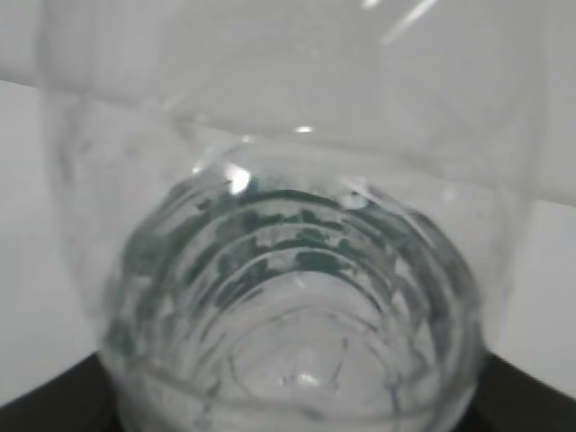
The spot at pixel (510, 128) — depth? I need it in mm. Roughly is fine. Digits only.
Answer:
422
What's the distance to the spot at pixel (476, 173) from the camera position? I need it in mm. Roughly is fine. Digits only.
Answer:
426
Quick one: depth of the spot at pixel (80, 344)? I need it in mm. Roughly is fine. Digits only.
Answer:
270
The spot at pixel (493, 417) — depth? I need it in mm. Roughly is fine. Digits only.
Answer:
61
